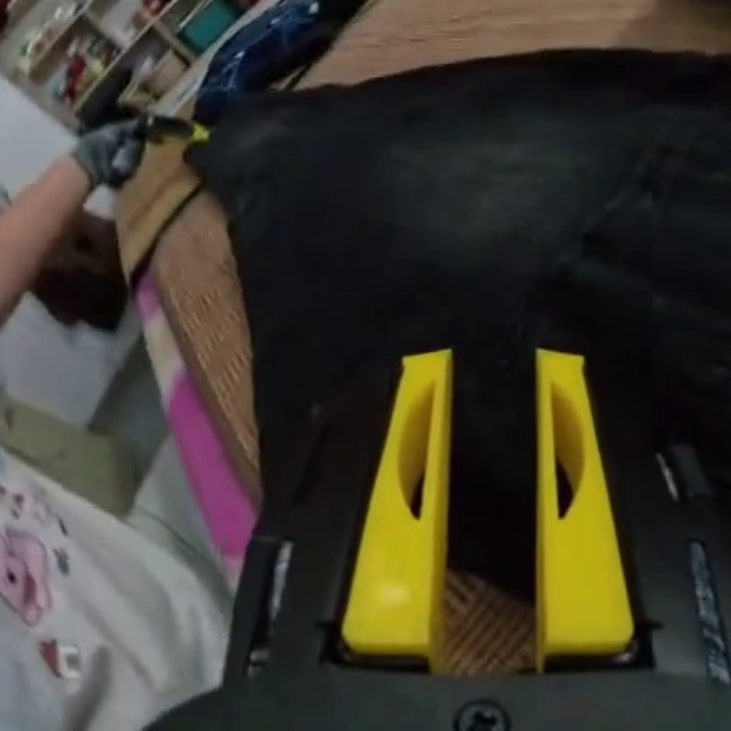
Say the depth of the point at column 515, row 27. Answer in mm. 407 mm
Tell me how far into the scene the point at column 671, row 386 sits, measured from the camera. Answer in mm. 160 mm
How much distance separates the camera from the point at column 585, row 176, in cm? 24.7 cm
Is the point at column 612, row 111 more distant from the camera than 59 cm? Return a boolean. false
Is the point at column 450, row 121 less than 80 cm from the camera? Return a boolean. true
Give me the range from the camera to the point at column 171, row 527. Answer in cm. 66.7 cm
